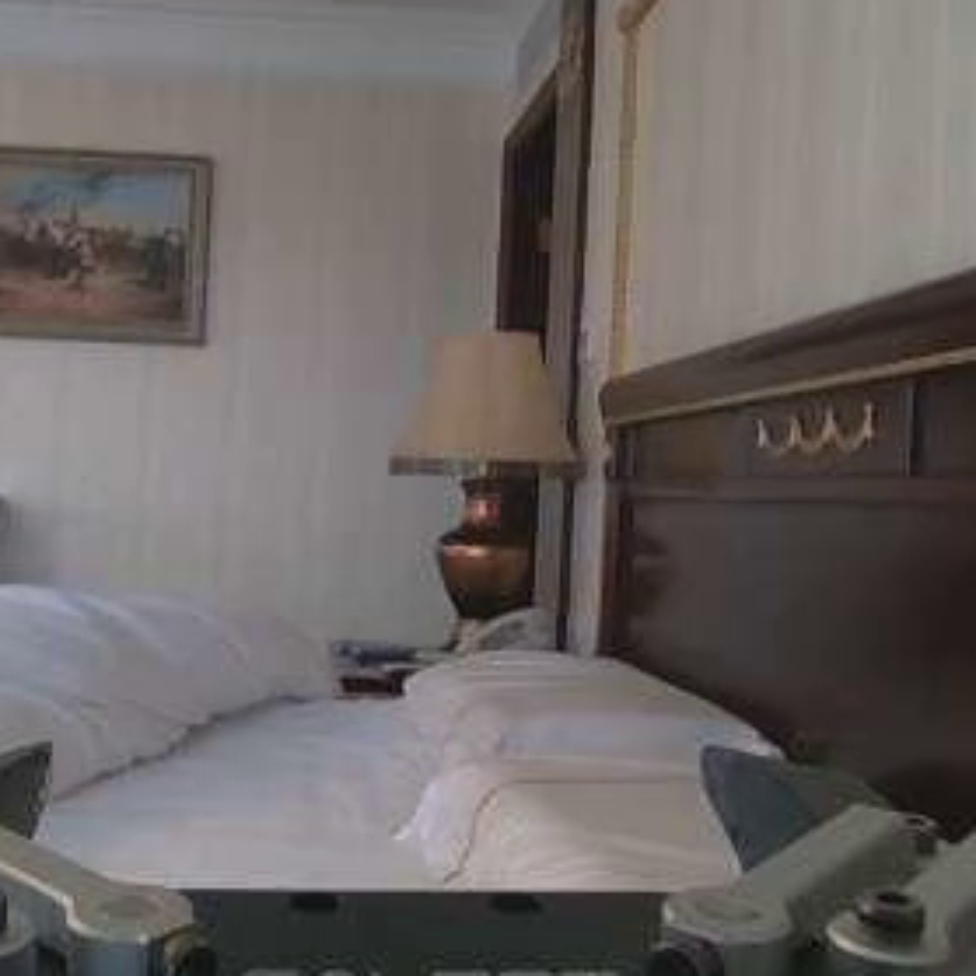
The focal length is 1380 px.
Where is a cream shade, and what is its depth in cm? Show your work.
Position in the image: (484, 421)
Opposite edges: (484, 334), (484, 474)
Span in pixels = 474 − 334 = 140 px
Actual span ≈ 31.6 cm
Depth = focal length × actual span / span in pixels = 1380 × 31.6 / 140 = 311.5 cm
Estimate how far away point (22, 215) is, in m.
4.255
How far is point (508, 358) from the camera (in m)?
2.976
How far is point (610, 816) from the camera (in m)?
1.172
